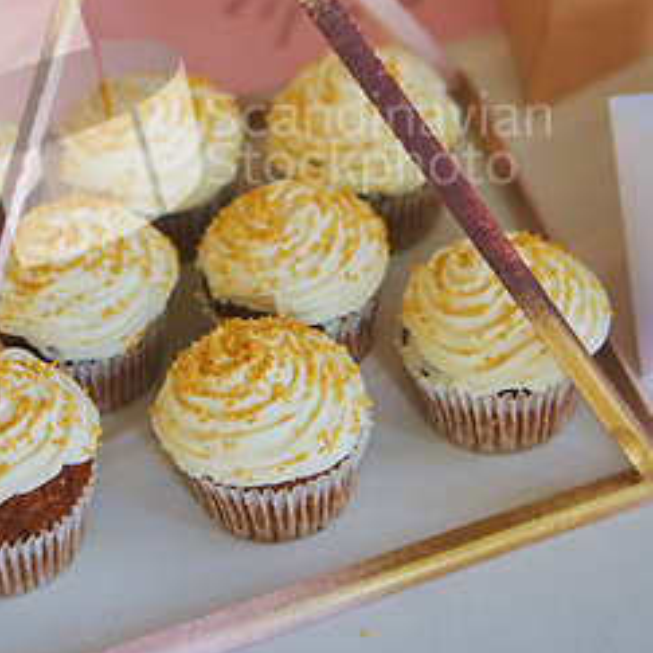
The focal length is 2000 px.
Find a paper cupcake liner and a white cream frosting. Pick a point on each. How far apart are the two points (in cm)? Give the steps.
Paper cupcake liner: at (9, 554), depth ≈ 52.3 cm
White cream frosting: at (262, 404), depth ≈ 52.4 cm
Offset across the image ≈ 7.7 cm
Depth offset = 52.4 - 52.3 = 0.1 cm
Total distance = √(offset across the image² + depth offset²) = √(7.7² + 0.1²) = 7.7 cm
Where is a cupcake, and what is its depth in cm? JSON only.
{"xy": [4, 474], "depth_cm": 51.8}
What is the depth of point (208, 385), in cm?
53.1
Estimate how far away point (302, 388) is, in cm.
52.7
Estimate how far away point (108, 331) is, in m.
0.555
